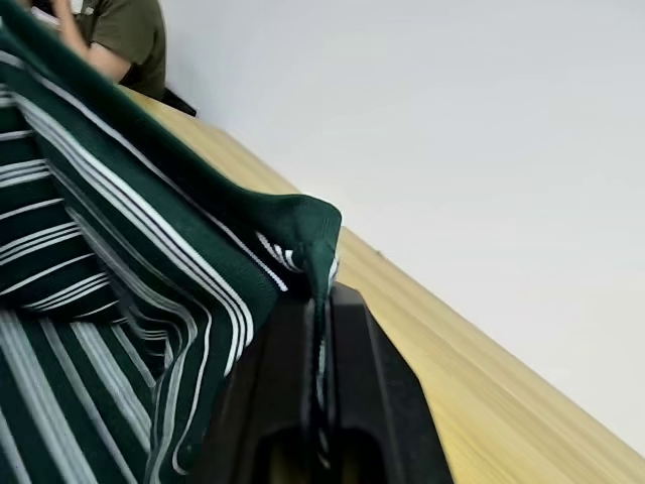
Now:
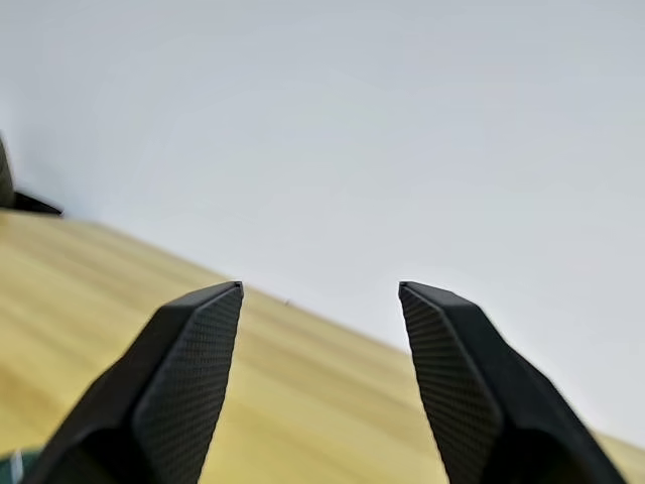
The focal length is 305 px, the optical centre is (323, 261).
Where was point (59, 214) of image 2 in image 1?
[194, 115]
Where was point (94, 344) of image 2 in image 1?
hidden
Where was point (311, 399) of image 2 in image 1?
[403, 341]
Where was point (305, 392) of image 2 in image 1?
[398, 334]
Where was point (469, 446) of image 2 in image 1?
on the gripper
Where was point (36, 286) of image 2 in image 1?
hidden
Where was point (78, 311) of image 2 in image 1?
hidden
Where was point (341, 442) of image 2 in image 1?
[428, 382]
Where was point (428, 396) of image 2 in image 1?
on the gripper
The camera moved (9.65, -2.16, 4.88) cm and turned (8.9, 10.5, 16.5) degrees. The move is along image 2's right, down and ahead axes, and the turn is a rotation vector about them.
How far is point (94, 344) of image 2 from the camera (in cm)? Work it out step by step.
Match in image 1: hidden, so can't triangulate
Depth by eye ≈ 39.2 cm
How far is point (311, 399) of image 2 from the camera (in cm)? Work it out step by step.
Match in image 1: (403, 341)
Lens distortion: small
With the camera's turn undone = (403, 341) rotated by (-8.9, -10.5, -16.5) degrees = (375, 371)
Shift in x = 375 - 311 = 64 px
Pixels from centre = 375 - 323 = 52 px
Depth = (focal length × move right - pixels from centre × move ahead) / shift = (305 × 9.65 - 52 × 4.88) / 64 = (2943.25 - 253.76) / 64 = 2689.49 / 64 = 42.0 cm
